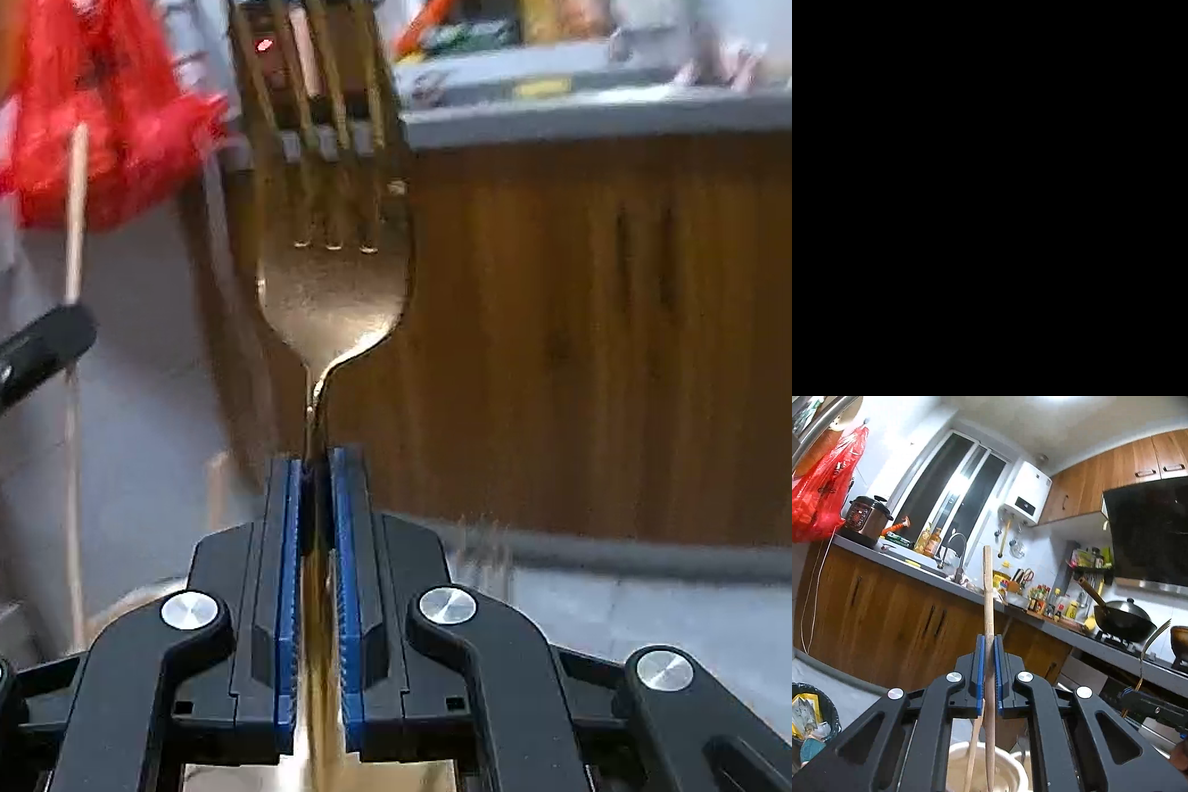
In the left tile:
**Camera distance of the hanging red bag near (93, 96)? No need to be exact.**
87 centimeters.

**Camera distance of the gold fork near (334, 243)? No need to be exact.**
14 centimeters.

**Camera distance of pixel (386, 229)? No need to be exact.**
14 centimeters.

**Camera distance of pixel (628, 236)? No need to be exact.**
92 centimeters.

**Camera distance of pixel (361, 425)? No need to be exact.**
124 centimeters.

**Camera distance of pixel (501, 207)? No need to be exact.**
97 centimeters.

